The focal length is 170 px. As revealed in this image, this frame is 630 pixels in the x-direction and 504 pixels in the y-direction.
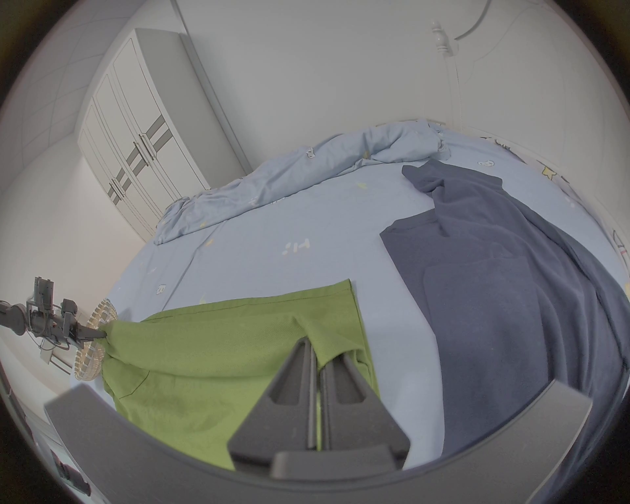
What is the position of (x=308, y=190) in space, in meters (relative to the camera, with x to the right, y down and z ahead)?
(-0.017, -0.176, 0.469)

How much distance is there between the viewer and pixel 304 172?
1.558 feet

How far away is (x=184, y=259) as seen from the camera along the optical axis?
427mm

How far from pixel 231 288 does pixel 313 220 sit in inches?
7.96

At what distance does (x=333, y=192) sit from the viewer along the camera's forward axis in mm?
405

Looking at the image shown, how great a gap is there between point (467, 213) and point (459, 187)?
0.195 feet

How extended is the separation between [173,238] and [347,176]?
0.761 m

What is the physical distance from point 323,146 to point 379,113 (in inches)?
37.60

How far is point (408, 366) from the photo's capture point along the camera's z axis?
0.121 metres

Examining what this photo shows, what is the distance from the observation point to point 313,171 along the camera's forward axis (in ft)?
1.550

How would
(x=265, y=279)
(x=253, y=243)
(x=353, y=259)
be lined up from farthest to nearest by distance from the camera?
(x=253, y=243), (x=265, y=279), (x=353, y=259)

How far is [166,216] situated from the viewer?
811mm

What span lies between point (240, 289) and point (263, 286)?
4.7 centimetres

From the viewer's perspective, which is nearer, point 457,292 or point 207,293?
point 457,292

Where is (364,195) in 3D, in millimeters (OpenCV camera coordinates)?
(108, -123, 352)

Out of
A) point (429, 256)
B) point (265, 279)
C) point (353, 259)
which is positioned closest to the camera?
point (429, 256)

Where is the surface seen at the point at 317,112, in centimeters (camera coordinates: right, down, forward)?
(2.1, -105.1, 106.3)

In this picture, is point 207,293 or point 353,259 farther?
point 207,293

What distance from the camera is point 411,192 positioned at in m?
0.307

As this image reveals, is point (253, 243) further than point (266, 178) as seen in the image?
No

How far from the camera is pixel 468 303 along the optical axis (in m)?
0.128

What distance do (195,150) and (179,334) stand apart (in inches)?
49.04

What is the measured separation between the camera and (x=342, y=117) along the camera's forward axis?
42.20 inches
